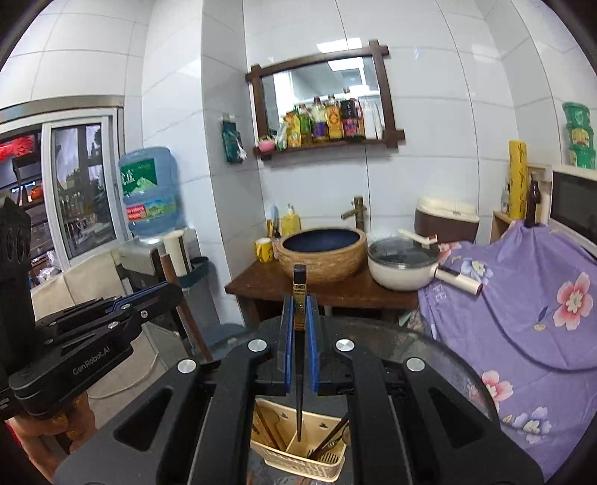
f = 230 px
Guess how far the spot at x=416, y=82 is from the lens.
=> The spot at x=416, y=82 appears at a camera distance of 81.1 cm.
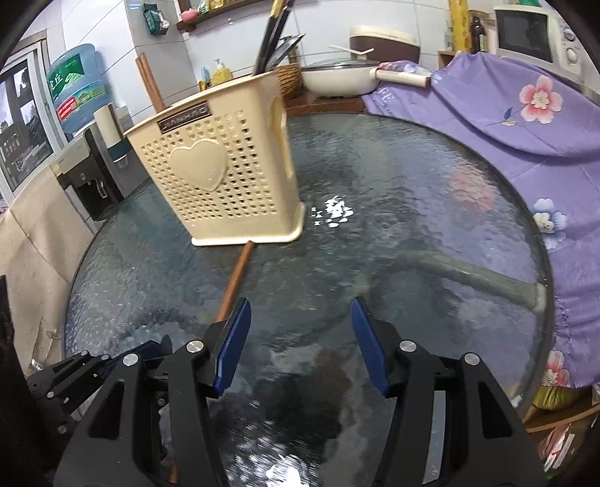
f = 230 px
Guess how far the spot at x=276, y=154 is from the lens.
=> The spot at x=276, y=154 appears at a camera distance of 17.0 cm.
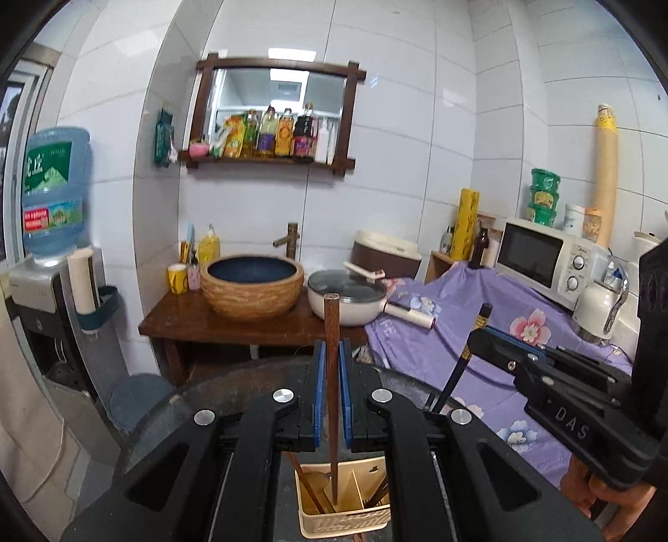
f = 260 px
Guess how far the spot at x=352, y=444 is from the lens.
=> The spot at x=352, y=444 appears at a camera distance of 6.5 cm.
